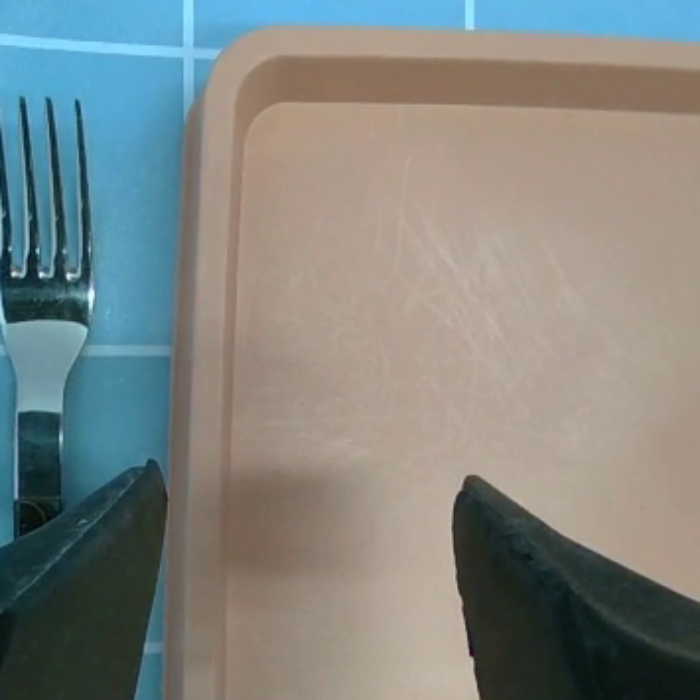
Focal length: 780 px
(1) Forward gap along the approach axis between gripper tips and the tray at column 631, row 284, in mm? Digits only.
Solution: 83
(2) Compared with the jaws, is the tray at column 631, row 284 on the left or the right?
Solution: right
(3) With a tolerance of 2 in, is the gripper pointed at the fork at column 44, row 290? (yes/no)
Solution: no
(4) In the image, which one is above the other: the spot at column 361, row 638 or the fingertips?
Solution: the fingertips
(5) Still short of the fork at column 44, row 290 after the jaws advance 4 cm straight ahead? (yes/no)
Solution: yes
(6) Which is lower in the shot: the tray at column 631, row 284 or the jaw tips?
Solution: the jaw tips
